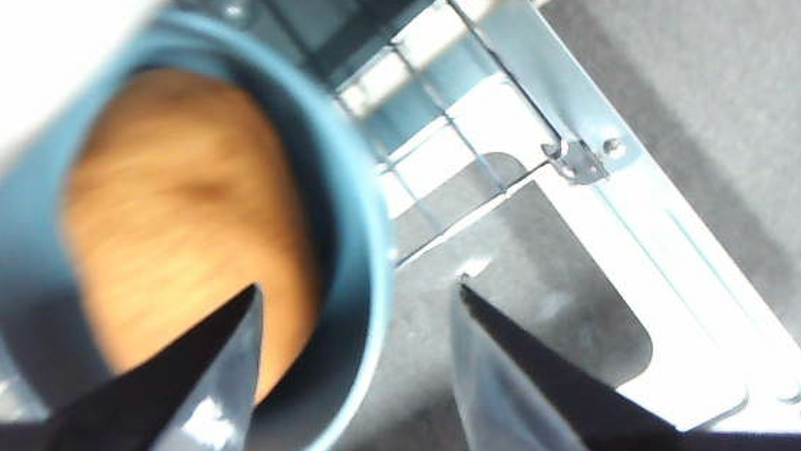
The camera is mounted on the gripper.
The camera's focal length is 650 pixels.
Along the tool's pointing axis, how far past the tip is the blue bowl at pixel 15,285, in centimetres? Moving straight along its axis, the tool tip reaches the level of the blue bowl at pixel 15,285 after 3.6cm.
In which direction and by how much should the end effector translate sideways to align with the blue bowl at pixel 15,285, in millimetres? In the left-right direction, the blue bowl at pixel 15,285 is displaced from the claw by 93mm left.
